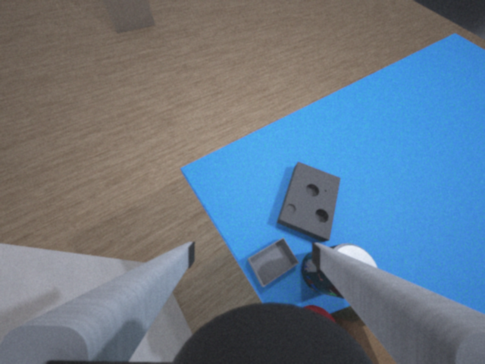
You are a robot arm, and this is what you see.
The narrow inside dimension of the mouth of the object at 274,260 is 1.9 inches.
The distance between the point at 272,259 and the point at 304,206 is 4.8 inches.
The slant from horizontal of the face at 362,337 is 89 deg.
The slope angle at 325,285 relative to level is 90 deg.
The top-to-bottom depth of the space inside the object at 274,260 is 0.7 inches.
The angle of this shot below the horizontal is 64 deg.
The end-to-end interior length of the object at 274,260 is 2.9 inches.
